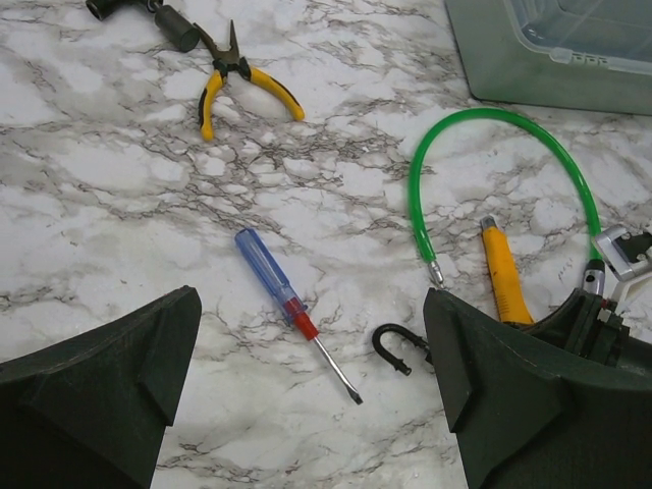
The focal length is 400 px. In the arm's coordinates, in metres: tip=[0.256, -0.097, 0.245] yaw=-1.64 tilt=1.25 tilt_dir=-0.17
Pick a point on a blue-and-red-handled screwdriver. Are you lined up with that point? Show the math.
Blue-and-red-handled screwdriver: pixel (250, 243)
Spot straight below the gripper: (248, 357)
Error right in the image ≈ -0.007 m
Error up in the image ≈ 0.100 m
Image right, in the arm's axes = (cos(yaw), sin(yaw)) = (cos(-1.64), sin(-1.64)) = (-0.069, -0.998)
Image up, in the arm's axes = (-sin(yaw), cos(yaw)) = (0.998, -0.069)
Move = error right * image right + error up * image up = -0.007 * (-0.069, -0.998) + 0.100 * (0.998, -0.069) = (0.100, 0.000) m
New position = tip + move = (0.256, -0.097) + (0.100, 0.000) = (0.356, -0.097) m
Distance to move = sqrt(0.100^2 + 0.000^2) = 0.100 m
Lined up (within 0.02 m)? 0.100 >= 0.02, so no
